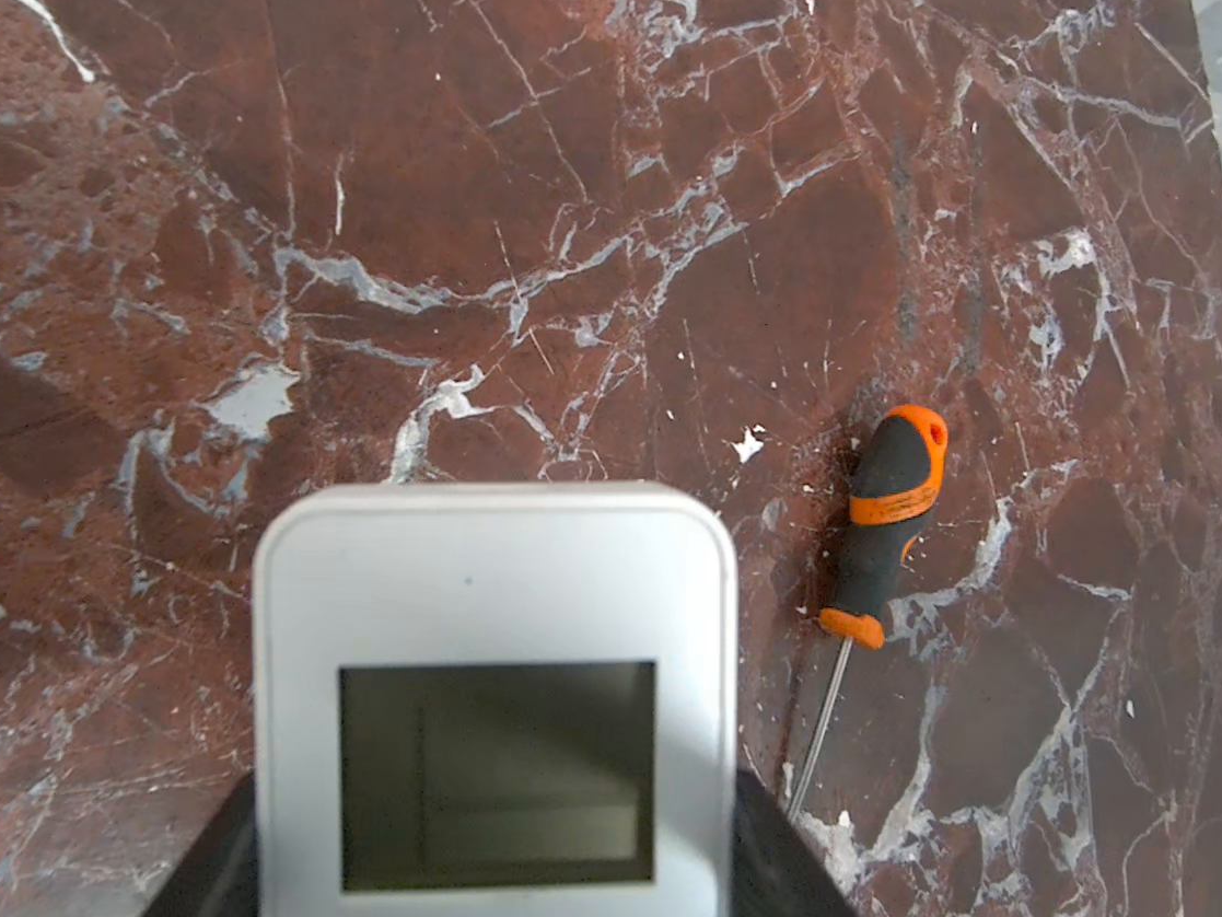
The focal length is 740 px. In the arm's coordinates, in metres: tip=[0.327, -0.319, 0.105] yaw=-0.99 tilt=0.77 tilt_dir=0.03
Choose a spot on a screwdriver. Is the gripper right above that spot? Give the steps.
Screwdriver: at (886, 517)
Where the gripper would land: (500, 824)
Error right in the image ≈ 0.179 m
Error up in the image ≈ 0.038 m
Image right, in the arm's axes = (cos(yaw), sin(yaw)) = (cos(-0.99), sin(-0.99)) = (0.549, -0.836)
Image up, in the arm's axes = (-sin(yaw), cos(yaw)) = (0.836, 0.549)
Move = error right × image right + error up × image up = 0.179 × (0.549, -0.836) + 0.038 × (0.836, 0.549) = (0.130, -0.129) m
Goal = tip + move = (0.327, -0.319) + (0.130, -0.129) = (0.457, -0.448) m
Distance to move = √(0.130² + (-0.129)²) = 0.183 m
Lined up (within 0.02 m)? 0.183 ≥ 0.02, so no
